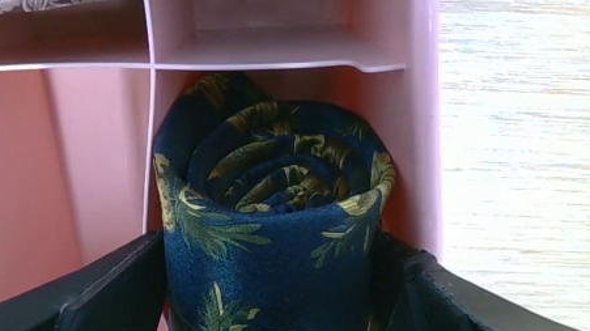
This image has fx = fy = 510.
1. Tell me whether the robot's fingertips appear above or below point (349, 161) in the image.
below
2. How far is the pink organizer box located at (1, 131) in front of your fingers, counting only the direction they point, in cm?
3.5
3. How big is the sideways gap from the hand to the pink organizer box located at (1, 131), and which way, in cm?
8.5 to the left
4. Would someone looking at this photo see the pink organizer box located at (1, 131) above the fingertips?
yes
